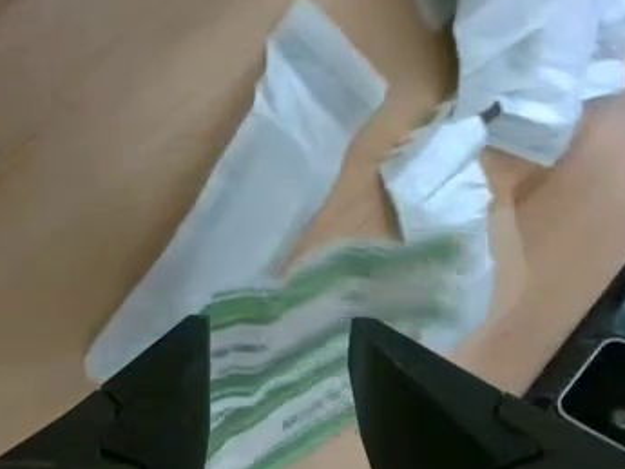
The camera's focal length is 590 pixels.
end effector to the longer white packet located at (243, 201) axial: 17 millimetres
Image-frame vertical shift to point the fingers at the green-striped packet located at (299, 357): down
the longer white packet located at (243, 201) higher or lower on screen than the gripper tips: higher
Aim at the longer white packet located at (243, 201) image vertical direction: up
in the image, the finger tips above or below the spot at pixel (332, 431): above
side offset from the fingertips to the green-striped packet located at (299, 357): right by 7 millimetres
